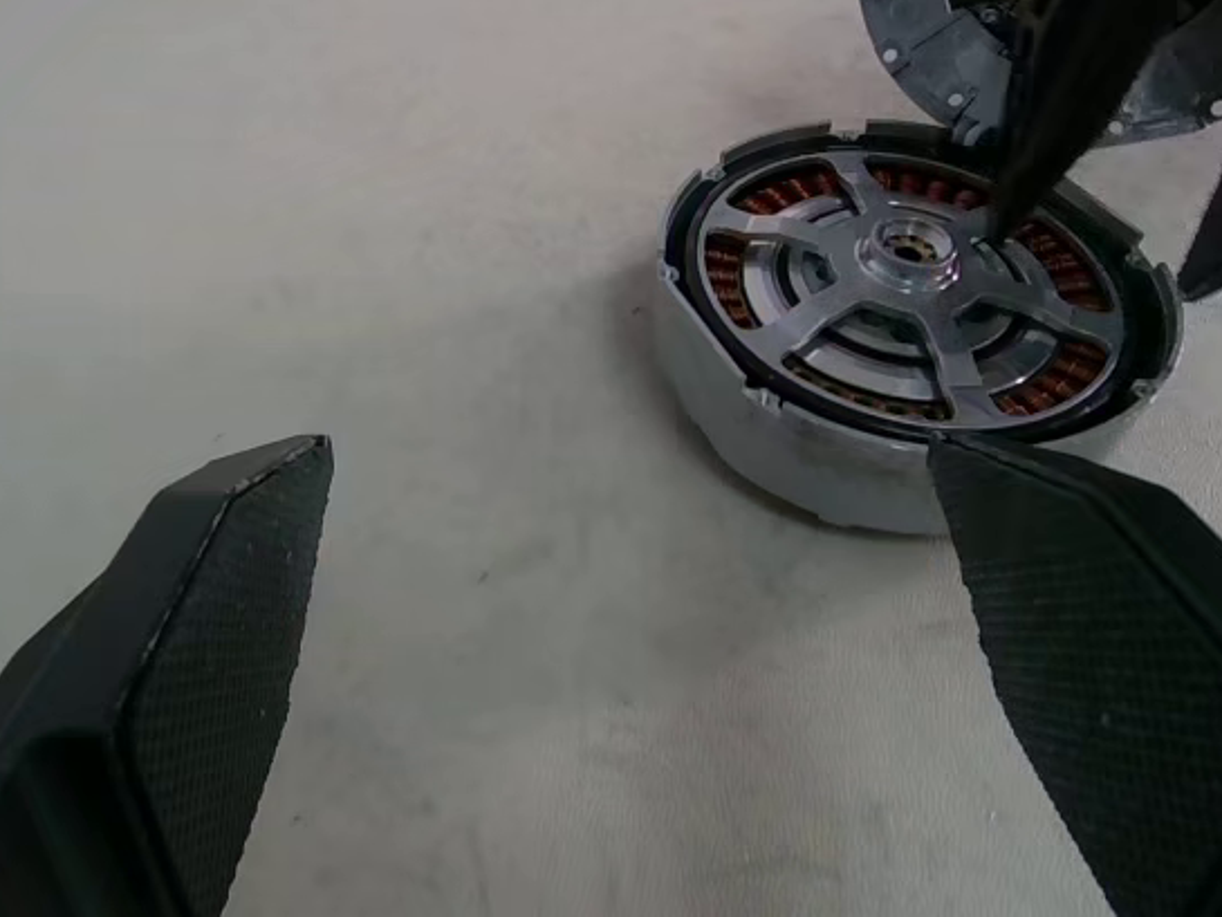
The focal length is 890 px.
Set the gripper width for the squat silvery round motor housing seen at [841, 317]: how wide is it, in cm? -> About 7.5 centimetres
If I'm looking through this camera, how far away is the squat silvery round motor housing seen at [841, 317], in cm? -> About 14.1 centimetres
